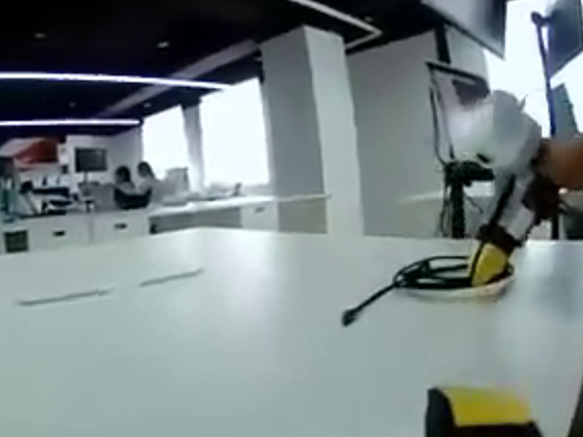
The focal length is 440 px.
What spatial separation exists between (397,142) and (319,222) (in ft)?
5.591

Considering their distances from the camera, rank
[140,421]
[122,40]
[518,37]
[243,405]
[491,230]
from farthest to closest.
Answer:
1. [122,40]
2. [518,37]
3. [491,230]
4. [243,405]
5. [140,421]

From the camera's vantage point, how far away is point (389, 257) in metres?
0.730

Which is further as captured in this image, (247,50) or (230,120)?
(230,120)

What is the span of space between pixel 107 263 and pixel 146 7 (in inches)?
147.09

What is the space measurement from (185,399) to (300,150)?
462.3cm

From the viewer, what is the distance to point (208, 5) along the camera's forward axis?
12.986 ft

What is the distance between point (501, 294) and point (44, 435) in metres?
0.464

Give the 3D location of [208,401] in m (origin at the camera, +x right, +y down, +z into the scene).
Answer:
(-0.050, 0.123, 0.269)

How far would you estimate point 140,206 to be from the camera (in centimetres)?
348.0

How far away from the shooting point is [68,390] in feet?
0.882

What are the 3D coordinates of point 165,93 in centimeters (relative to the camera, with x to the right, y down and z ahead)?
(-176.2, -180.5, 583.5)

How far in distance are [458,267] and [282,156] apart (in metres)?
4.543

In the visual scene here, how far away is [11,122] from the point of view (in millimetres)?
4988

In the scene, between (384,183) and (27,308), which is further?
(384,183)

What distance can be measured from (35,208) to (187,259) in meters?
5.874

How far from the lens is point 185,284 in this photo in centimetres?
61.7

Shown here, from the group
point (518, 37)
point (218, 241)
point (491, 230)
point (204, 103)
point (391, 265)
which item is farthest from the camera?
point (204, 103)

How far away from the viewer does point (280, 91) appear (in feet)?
16.166

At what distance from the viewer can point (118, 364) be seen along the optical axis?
0.325 meters

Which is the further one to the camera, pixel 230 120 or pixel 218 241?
pixel 230 120

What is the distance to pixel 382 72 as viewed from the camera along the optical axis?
546.9 cm

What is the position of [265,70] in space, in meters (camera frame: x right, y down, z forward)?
(-0.259, -1.782, 5.056)
